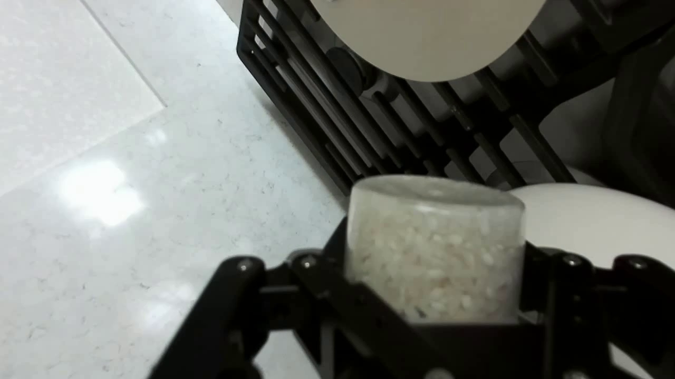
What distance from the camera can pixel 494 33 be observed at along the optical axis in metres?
0.20

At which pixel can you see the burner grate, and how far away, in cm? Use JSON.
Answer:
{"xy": [298, 118], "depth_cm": 49.1}

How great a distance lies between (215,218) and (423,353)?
468mm

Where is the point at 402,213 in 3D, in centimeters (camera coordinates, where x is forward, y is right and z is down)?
(11.9, 1.9, 0.7)

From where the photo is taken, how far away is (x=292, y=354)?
500mm

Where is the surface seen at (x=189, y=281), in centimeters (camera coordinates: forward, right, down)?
(48.2, -18.8, 11.5)

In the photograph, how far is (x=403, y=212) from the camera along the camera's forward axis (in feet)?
0.39

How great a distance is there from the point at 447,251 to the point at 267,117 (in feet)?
1.58

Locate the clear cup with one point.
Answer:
(435, 241)

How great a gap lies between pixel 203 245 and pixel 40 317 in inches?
7.22

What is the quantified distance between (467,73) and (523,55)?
0.102ft

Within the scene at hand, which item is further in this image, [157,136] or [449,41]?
[157,136]

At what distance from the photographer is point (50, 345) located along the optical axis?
0.42m

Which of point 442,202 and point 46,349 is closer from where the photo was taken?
point 442,202

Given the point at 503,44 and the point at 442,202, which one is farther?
the point at 503,44

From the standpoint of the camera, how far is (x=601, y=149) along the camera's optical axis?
0.716ft

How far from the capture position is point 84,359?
43.1 cm

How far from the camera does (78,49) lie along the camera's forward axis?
512 mm

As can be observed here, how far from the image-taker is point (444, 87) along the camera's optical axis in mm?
273
